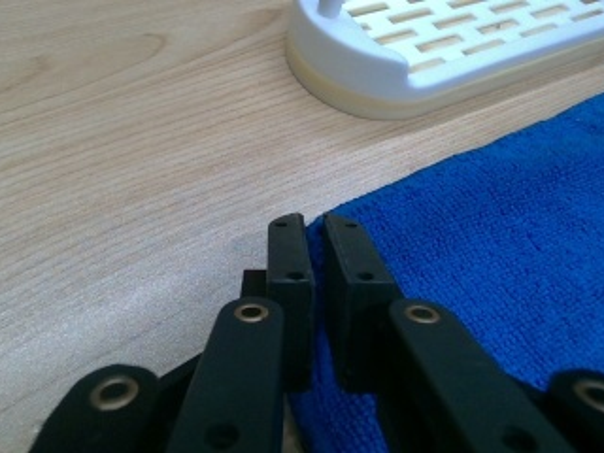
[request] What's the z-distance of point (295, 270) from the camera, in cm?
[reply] It's roughly 8cm from the lens.
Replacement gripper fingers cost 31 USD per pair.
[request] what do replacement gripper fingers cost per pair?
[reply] 31 USD
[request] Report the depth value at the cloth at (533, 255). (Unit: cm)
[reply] I'd say 13cm.
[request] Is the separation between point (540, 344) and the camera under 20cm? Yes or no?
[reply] yes
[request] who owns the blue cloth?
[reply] Can't tell who owns it from the photo.
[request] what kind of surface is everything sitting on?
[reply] It's a light surface with a wood-grain look.
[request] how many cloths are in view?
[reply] Just one
